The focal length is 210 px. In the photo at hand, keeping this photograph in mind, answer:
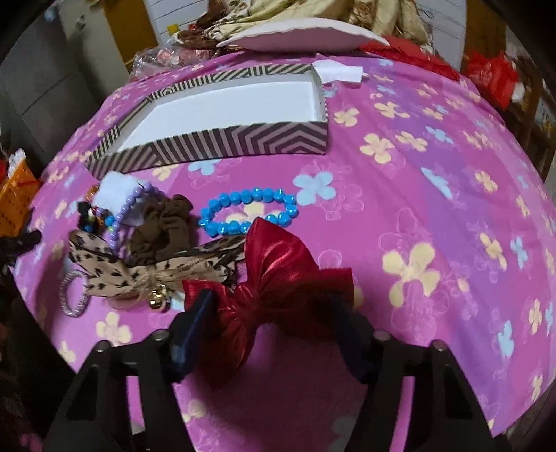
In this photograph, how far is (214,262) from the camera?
0.13 metres

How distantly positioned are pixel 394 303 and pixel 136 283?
17.4 centimetres

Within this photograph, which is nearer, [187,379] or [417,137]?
[187,379]

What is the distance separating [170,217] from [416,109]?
373 millimetres

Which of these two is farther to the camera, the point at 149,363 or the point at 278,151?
the point at 278,151

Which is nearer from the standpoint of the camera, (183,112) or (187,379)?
(187,379)

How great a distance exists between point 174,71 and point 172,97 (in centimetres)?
45.4

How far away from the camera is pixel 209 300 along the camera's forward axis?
101 millimetres

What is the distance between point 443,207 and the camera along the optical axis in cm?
13.9

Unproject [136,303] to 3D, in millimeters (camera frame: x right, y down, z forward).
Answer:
(-97, 49, 130)

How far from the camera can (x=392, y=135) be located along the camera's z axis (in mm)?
199

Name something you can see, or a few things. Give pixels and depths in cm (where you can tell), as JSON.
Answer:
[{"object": "striped box", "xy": [243, 142], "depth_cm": 18.5}, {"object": "silvery hair tie", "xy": [72, 296]}, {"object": "brown scrunchie", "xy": [163, 226], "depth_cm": 14.3}, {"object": "leopard-print bow", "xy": [139, 271], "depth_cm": 12.9}, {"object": "pink flowered cloth", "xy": [416, 173], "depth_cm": 15.8}, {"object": "blue bead bracelet", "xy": [248, 212]}]

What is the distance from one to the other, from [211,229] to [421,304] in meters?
0.16

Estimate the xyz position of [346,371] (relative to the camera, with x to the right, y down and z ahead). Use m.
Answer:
(0.046, 0.078, 0.101)

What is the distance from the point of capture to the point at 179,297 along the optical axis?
5.37 inches

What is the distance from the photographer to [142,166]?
217mm

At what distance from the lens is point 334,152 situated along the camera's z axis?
0.612ft

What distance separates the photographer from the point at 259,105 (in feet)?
0.85
